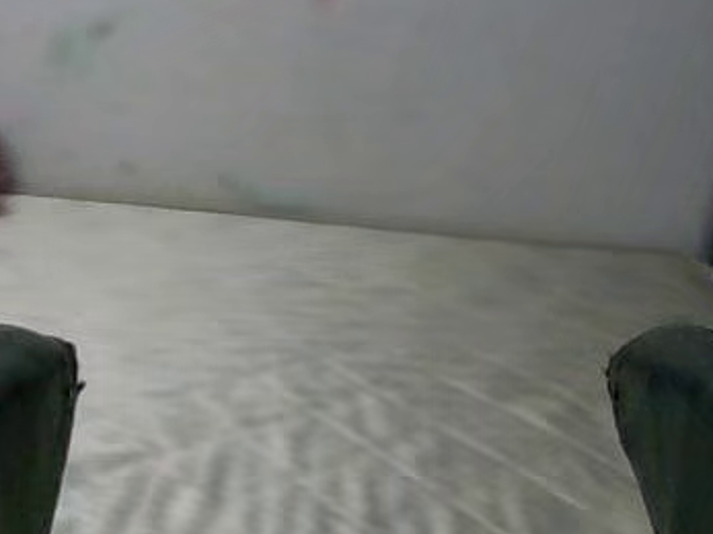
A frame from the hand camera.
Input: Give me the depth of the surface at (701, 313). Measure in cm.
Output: 125.7
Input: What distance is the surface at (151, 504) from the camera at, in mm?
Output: 713
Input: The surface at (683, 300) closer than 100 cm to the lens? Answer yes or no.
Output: no
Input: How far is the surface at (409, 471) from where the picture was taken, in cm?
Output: 80.6
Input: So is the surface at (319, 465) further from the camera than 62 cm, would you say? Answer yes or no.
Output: yes
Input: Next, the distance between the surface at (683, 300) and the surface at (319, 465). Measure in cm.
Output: 73.4
